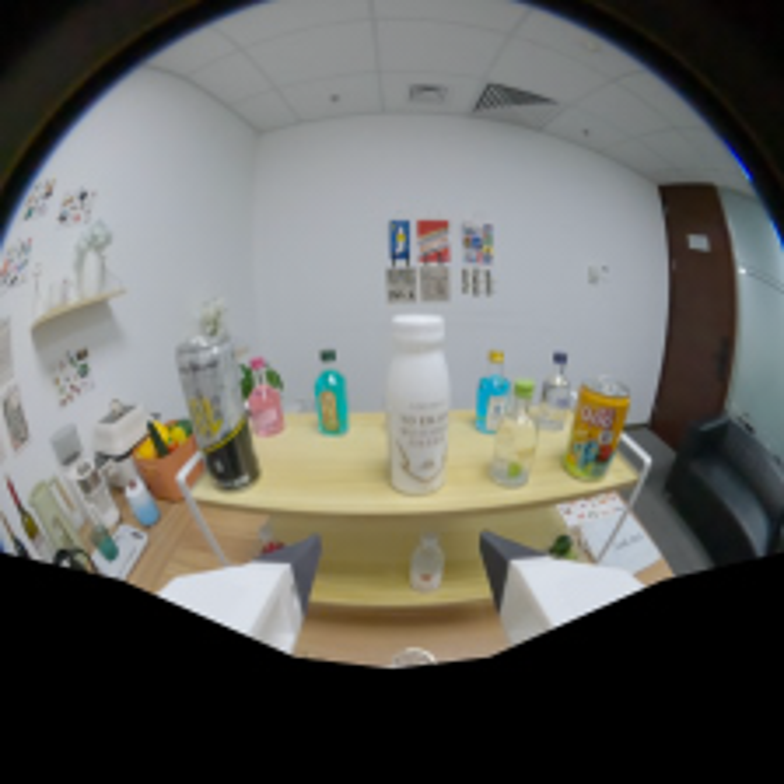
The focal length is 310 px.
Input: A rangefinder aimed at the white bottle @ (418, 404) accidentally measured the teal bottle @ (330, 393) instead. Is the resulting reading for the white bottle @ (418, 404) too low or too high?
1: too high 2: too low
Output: 1: too high
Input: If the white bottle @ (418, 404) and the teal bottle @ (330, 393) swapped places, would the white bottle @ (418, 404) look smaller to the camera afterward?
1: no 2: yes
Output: 2: yes
